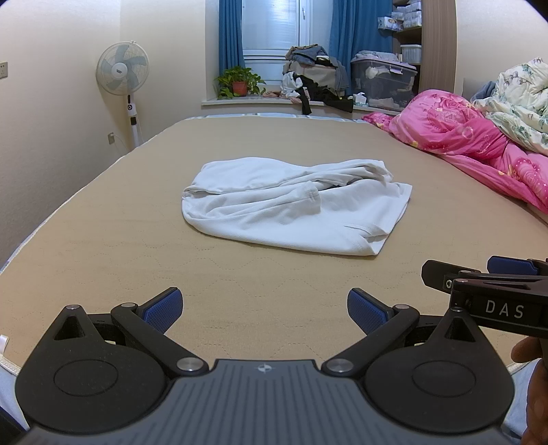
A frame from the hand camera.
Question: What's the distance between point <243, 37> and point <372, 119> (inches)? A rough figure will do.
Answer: 67

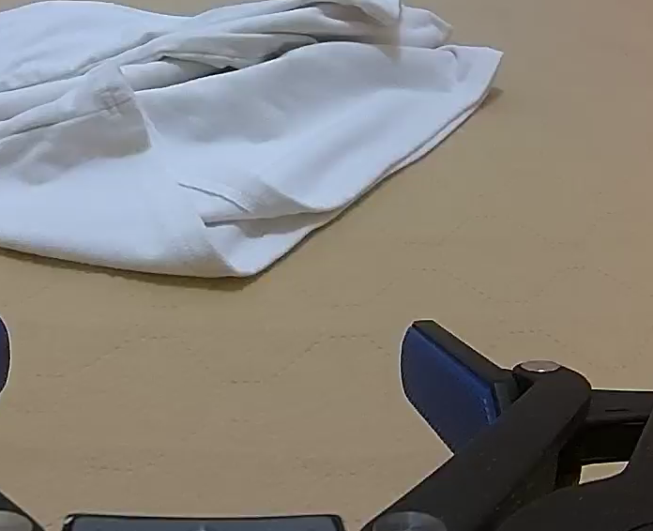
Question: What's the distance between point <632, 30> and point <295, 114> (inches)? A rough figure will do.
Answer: 17

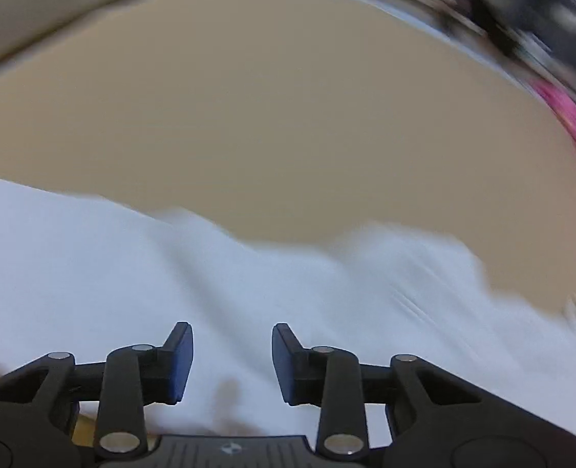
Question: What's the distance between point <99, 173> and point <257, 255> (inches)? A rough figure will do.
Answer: 5

